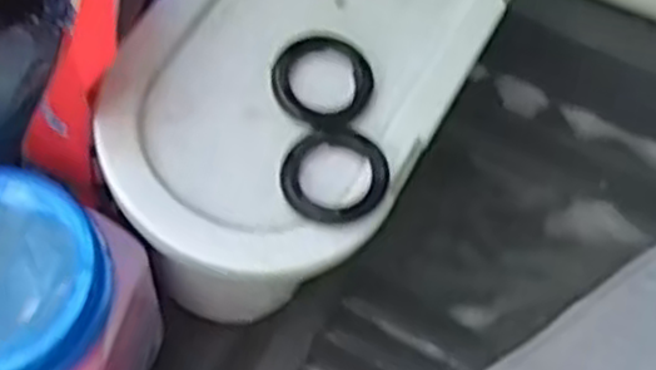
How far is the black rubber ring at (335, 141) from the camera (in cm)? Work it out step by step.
Endpoints: (279, 176), (389, 176)
Real span ~ 3.5 cm
Apparent span = 389 - 279 = 110 px
Focal length ~ 920 px
Distance from the camera = focal length * real span / apparent span = 920 * 3.5 / 110 = 29.3 cm
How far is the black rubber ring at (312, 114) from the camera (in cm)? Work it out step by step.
Endpoints: (271, 81), (373, 81)
Real span ~ 3.5 cm
Apparent span = 373 - 271 = 102 px
Distance from the camera = focal length * real span / apparent span = 920 * 3.5 / 102 = 31.6 cm
